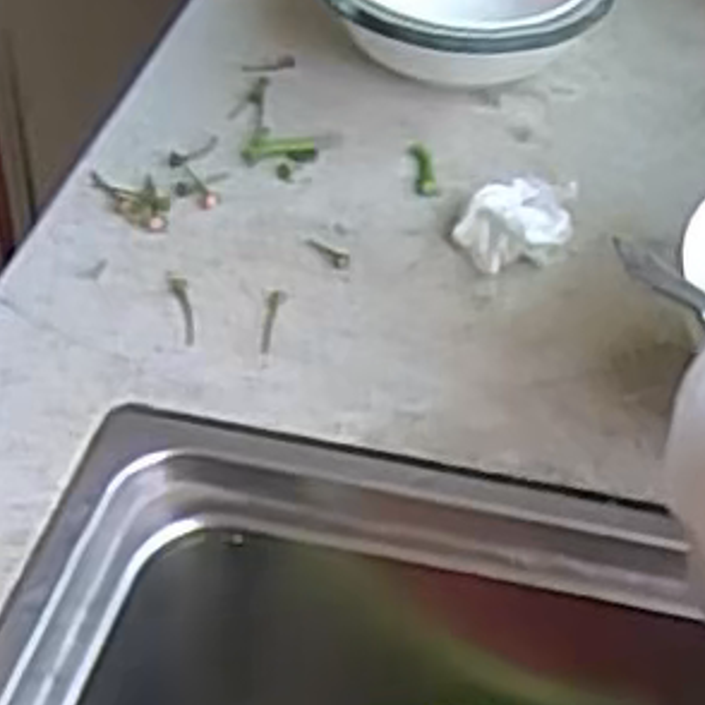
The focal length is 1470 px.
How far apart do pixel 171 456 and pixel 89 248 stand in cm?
14.2

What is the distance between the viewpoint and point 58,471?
25.36 inches

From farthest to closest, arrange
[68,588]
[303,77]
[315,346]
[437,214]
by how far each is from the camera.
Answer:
[303,77] → [437,214] → [315,346] → [68,588]

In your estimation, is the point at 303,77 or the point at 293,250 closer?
the point at 293,250

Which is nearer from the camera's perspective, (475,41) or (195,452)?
(195,452)

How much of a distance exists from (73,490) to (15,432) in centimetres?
4.6

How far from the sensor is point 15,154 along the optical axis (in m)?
1.712

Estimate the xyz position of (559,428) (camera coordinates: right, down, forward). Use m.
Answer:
(0.094, 0.034, 0.666)

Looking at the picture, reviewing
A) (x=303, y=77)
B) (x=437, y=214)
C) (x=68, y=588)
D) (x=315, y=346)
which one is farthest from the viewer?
(x=303, y=77)

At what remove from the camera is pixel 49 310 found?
72.1 centimetres

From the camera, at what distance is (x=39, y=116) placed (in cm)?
165.9

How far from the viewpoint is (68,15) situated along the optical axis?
5.091 feet

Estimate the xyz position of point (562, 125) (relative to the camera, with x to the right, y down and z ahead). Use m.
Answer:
(0.120, -0.130, 0.832)

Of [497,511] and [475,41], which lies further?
[475,41]

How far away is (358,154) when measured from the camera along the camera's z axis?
0.802 meters

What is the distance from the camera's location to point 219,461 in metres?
0.664

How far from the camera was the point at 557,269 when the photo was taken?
2.429 feet

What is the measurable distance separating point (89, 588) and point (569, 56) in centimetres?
42.3

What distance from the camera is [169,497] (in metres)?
0.660

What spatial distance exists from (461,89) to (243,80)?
0.413ft

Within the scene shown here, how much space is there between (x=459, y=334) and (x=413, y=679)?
6.76 inches

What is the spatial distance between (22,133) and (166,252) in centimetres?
99.1

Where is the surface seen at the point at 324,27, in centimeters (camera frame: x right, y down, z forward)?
(-1.7, -19.1, 86.1)
